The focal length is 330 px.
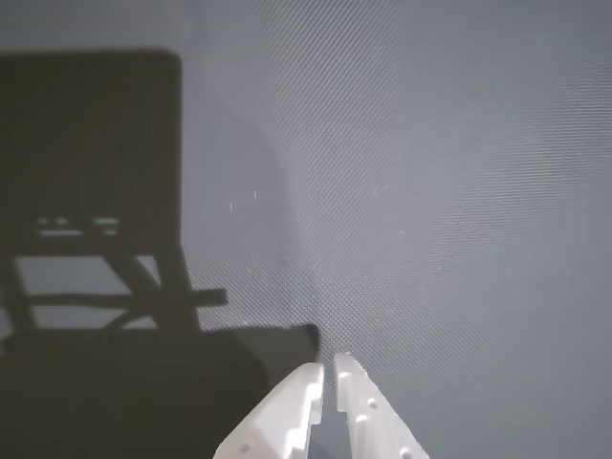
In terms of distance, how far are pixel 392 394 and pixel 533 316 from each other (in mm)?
60

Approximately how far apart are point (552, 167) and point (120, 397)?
176 millimetres

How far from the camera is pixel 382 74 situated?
4.38 inches

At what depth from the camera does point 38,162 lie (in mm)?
108

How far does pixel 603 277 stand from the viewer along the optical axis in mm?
123

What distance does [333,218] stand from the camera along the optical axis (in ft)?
0.38

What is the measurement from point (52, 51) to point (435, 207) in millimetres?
137

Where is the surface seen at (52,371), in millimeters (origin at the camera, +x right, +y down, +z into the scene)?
(-81, 43, 118)

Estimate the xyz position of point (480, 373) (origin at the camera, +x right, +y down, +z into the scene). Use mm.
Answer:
(77, 47, 127)

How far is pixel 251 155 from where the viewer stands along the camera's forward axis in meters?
0.11

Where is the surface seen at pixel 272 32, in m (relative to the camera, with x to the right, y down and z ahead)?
(-0.002, -0.070, 0.107)

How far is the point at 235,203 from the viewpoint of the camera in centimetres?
11.3

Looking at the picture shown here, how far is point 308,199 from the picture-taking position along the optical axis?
0.12m

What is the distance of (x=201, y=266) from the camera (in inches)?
4.52

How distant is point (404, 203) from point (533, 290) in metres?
0.06

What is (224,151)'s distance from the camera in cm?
11.1

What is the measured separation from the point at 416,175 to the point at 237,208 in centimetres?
6.4
